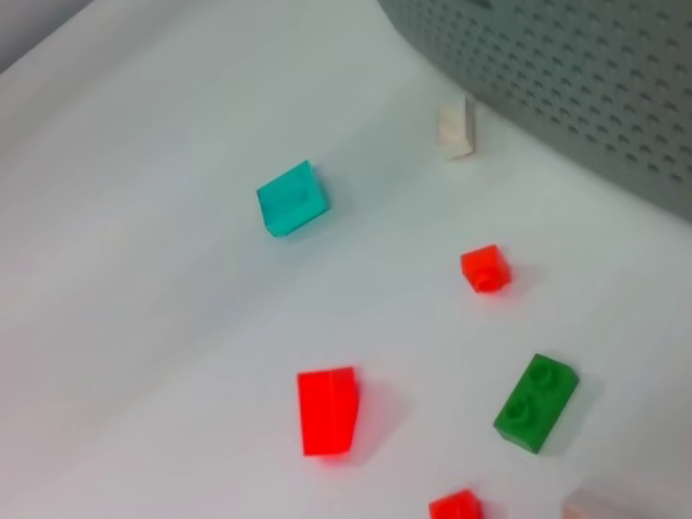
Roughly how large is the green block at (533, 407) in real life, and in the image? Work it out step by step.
Physical size ≈ 3.3 cm
Edge pixels: (513, 442), (560, 362)
Size in the image = √((560 - 513)² + (442 - 362)²) = 93 px
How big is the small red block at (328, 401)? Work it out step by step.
Physical size ≈ 3.1 cm
Edge pixels: (326, 371), (333, 453)
Size in the image = √((333 - 326)² + (453 - 371)²) = 82 px
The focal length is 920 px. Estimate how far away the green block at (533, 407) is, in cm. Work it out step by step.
Depth = focal length × physical size / size in the image = 920 × 3.3 / 93 = 32.6 cm
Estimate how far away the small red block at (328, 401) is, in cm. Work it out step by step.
Depth = focal length × physical size / size in the image = 920 × 3.1 / 82 = 34.8 cm
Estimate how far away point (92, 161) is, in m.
0.594
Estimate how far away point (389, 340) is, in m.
0.389
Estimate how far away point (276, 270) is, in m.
0.448
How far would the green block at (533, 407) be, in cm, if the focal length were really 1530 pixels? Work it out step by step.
Depth = focal length × physical size / size in the image = 1530 × 3.3 / 93 = 54.3 cm
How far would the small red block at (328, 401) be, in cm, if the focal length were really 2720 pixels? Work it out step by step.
Depth = focal length × physical size / size in the image = 2720 × 3.1 / 82 = 102.8 cm
